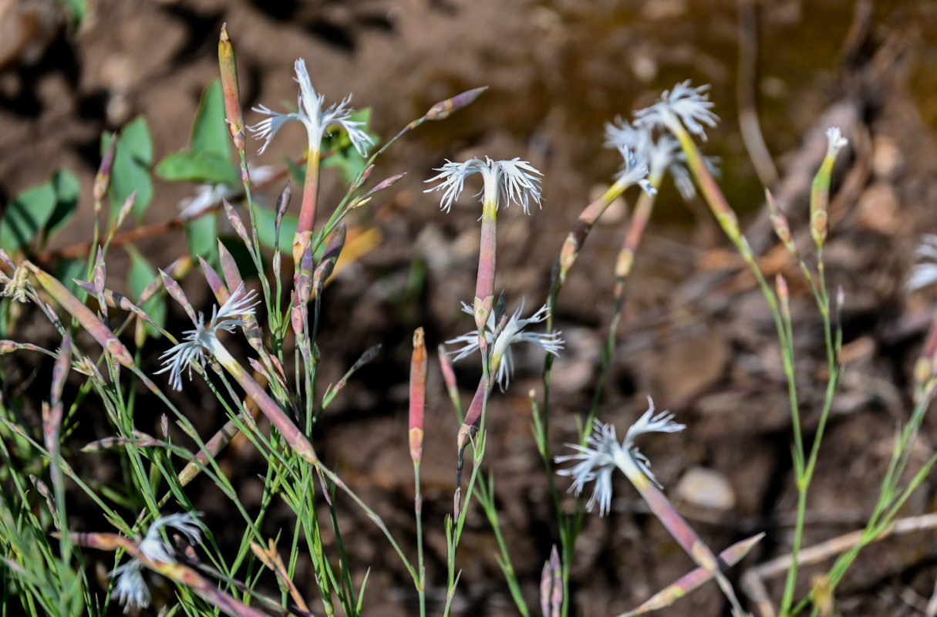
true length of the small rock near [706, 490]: 2 cm
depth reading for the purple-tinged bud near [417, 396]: 18 cm
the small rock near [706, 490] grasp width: 1 cm
